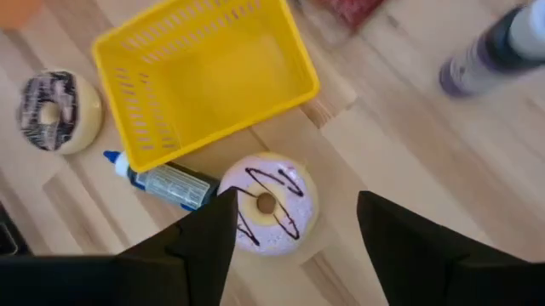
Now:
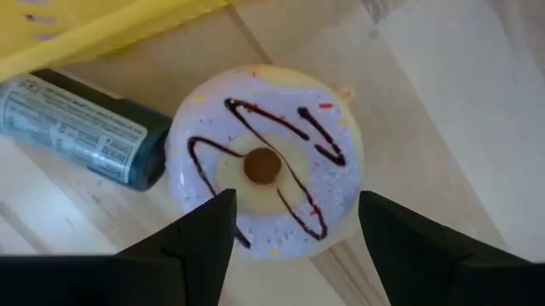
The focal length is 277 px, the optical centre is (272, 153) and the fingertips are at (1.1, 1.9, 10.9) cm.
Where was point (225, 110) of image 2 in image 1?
[245, 173]
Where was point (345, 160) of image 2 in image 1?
[302, 193]
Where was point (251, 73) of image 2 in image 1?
[256, 156]
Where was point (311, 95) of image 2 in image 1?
[283, 163]
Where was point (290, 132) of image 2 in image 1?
[275, 181]
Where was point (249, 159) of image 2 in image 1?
[259, 199]
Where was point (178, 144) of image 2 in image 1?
[223, 190]
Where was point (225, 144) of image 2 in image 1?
[245, 189]
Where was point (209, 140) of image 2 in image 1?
[239, 188]
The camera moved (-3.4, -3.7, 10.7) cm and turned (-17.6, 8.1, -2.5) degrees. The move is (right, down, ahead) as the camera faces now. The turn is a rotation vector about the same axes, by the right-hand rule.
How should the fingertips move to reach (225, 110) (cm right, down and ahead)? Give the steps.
In image 1: (245, 173)
Lens distortion: small
Corrected for the turn = (245, 173) rotated by (17.6, -8.1, 2.5) degrees = (204, 84)
Parallax in y = 84 − 110 = -26 px
Pixels from centre = 84 − 153 = -69 px
Depth = (focal length × move down − pixels from centre × move ahead) ÷ parallax = (277 × (-3.7) − (-69) × 10.7) ÷ (-26) = (-1024.9 − (-738.3)) ÷ (-26) = -286.6 ÷ (-26) = 11.0 cm
Right of the camera = (x − centre x) × depth ÷ focal length = (225 − 272) × 11.0 ÷ 277 = -1.9 cm
Down from the camera = (y − centre y) × depth ÷ focal length = (110 − 153) × 11.0 ÷ 277 = -1.7 cm
From the fingertips = (right, down, depth) − fingertips = (-1.9, -1.7, 11.0) − (1.1, 1.9, 10.9) = (-3.0, -3.6, 0.1) cm
If I closed now, would that point be between the fingertips? no
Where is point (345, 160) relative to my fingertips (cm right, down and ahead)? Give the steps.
In image 1: (302, 193)
Lens distortion: small
Corrected for the turn = (302, 193) rotated by (17.6, -8.1, 2.5) degrees = (263, 108)
Parallax in x = 263 − 345 = -82 px
Pixels from centre = 263 − 272 = -9 px
Depth = (focal length × move right − pixels from centre × move ahead) ÷ parallax = (277 × (-3.4) − (-9) × 10.7) ÷ (-82) = (-941.8 − (-96.3)) ÷ (-82) = -845.5 ÷ (-82) = 10.3 cm
Right of the camera = (x − centre x) × depth ÷ focal length = (345 − 272) × 10.3 ÷ 277 = 2.7 cm
Down from the camera = (y − centre y) × depth ÷ focal length = (160 − 153) × 10.3 ÷ 277 = 0.3 cm
From the fingertips = (right, down, depth) − fingertips = (2.7, 0.3, 10.3) − (1.1, 1.9, 10.9) = (1.6, -1.6, -0.6) cm
If I closed now, would that point be between the fingertips? maybe
